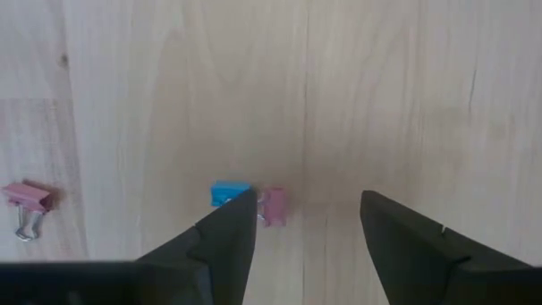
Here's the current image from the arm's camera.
lateral gap to the blue clip located at x=225, y=190 ... left: 3 centimeters
required lateral move for the pink binder clip located at x=29, y=198 ... left
